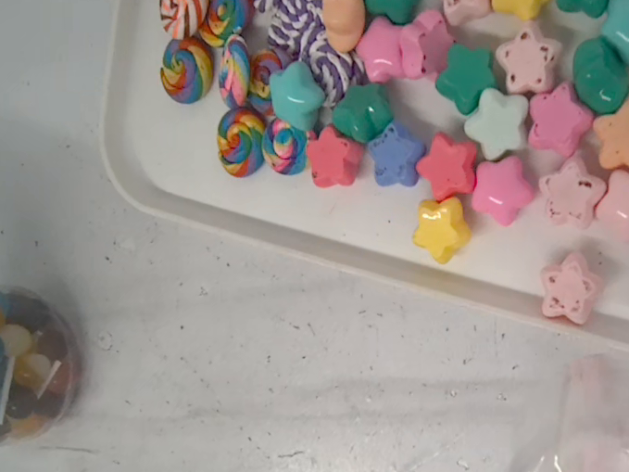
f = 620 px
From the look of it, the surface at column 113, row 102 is 33.3cm from the camera.
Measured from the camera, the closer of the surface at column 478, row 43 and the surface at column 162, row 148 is the surface at column 478, row 43.
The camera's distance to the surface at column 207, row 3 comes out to 31.1cm.
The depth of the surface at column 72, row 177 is 35.6cm.
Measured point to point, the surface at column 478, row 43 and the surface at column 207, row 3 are 12.5cm apart.
